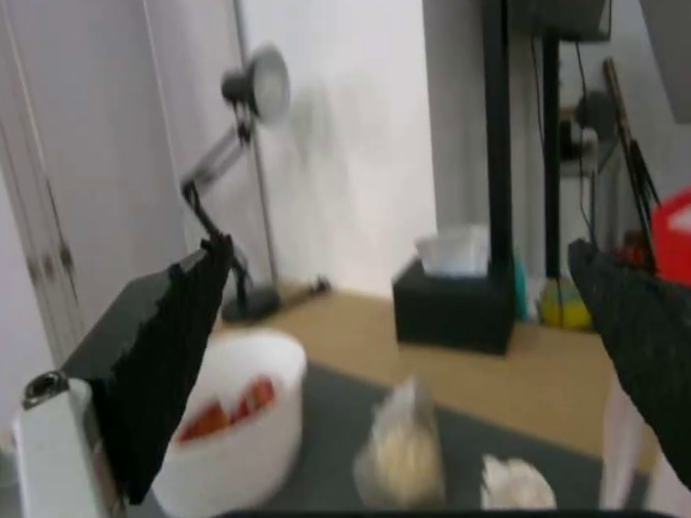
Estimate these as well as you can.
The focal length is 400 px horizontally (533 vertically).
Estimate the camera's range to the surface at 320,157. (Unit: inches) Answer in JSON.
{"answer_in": 40.0}
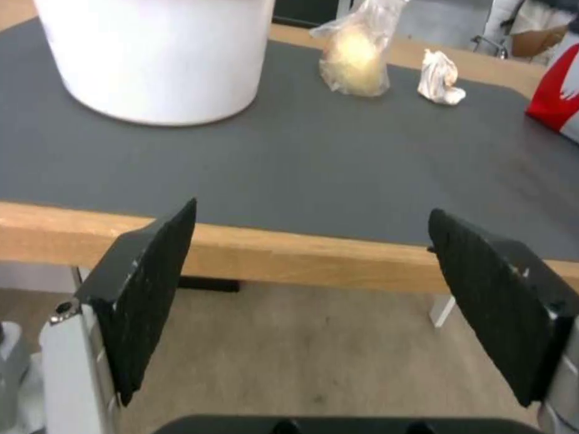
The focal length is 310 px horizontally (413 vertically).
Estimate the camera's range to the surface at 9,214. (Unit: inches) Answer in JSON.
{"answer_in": 6.7}
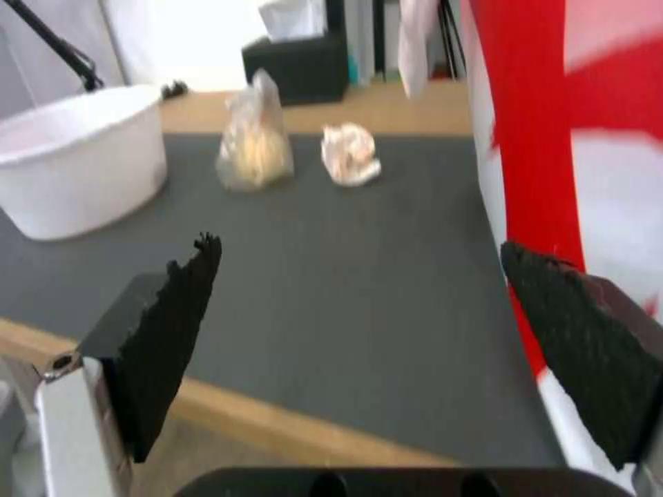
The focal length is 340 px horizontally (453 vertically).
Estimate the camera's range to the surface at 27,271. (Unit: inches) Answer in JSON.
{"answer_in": 14.8}
